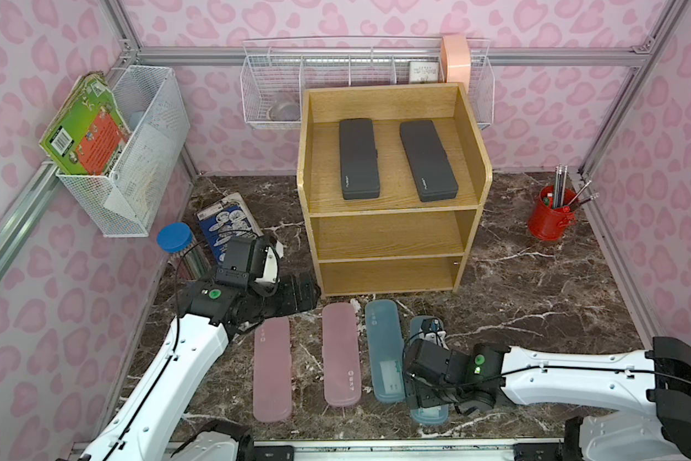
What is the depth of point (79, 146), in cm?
71.5
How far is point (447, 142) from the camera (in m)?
0.843
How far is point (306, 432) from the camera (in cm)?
79.3
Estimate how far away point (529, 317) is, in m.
0.940
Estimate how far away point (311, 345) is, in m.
0.904
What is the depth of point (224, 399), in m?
0.836
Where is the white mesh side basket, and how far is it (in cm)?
(124, 201), 73.6 cm
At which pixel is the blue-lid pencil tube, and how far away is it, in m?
(188, 260), 0.875 m
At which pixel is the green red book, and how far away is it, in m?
(87, 133), 0.733 m
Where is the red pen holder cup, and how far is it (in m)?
(551, 214), 1.027 m
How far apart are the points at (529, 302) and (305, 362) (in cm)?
53.1
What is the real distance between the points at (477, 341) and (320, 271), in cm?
37.7
